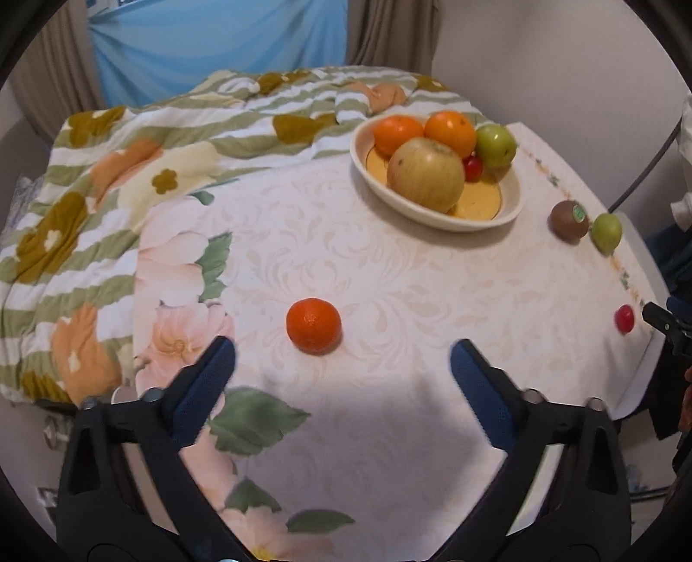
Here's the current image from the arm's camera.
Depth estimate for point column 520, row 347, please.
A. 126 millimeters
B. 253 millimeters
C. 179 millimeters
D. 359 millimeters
C.

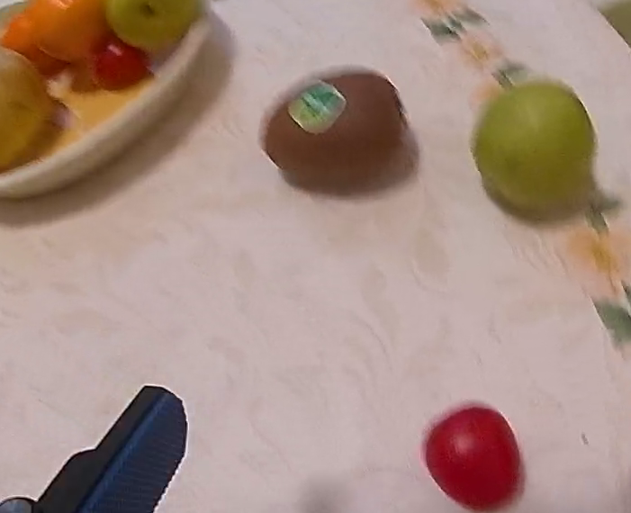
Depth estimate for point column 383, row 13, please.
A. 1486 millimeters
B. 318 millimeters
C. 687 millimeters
B.

